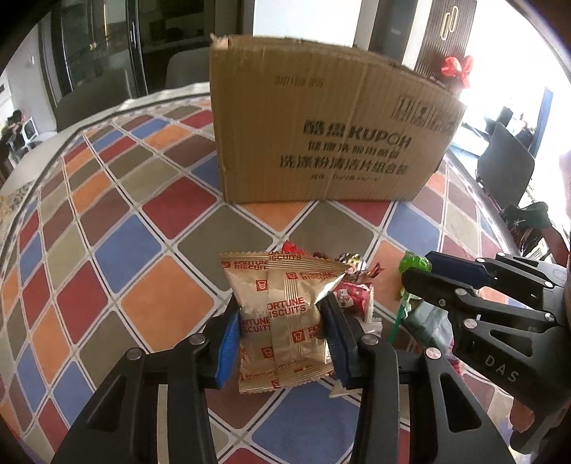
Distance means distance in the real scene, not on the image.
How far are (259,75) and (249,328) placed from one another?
14.5 centimetres

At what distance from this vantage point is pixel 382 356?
6.3cm

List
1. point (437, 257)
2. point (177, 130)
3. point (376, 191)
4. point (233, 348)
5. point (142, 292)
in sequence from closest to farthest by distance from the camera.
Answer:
point (233, 348), point (437, 257), point (142, 292), point (376, 191), point (177, 130)

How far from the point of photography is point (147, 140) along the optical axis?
28.5 centimetres

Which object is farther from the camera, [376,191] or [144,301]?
[376,191]

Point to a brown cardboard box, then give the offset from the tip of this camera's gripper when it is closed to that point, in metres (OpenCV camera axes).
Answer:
(321, 125), offset (0.029, -0.122, 0.015)

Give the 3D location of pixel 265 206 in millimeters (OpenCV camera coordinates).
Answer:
(-17, -36, 218)

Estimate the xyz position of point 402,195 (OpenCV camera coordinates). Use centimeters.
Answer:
(14.2, -5.6, 22.9)

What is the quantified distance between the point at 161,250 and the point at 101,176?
0.20 metres

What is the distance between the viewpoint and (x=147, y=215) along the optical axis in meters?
0.20

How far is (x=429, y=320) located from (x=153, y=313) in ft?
0.70

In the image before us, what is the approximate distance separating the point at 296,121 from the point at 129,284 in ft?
0.63

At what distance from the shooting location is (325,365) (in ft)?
0.34

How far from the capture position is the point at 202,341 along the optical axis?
73mm

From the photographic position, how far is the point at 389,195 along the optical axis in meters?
0.23

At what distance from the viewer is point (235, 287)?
0.329 feet

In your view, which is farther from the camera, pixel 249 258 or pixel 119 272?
pixel 119 272

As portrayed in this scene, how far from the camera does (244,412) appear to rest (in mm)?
117

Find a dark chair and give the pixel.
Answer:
(506, 164)
